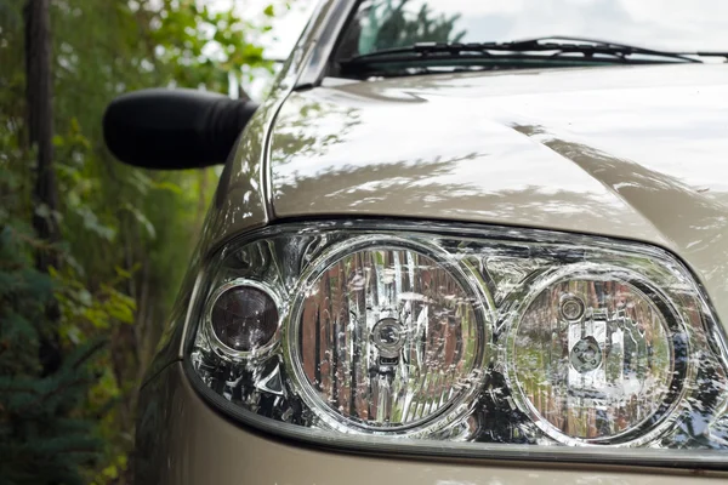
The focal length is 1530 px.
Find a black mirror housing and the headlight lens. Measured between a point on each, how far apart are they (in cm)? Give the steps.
Black mirror housing: at (174, 127), depth ≈ 202.1 cm
Headlight lens: at (387, 336), depth ≈ 134.6 cm
Offset across the image ≈ 35.8 cm
Depth offset = 202.1 - 134.6 = 67.5 cm
Distance = sqrt(offset across the image^2 + depth offset^2) = sqrt(35.8^2 + 67.5^2) = 76.4 cm
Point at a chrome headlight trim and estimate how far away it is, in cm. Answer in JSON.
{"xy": [295, 332], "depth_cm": 136.0}
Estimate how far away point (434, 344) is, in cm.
134.2
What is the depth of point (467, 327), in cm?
134.4
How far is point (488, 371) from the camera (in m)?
1.33
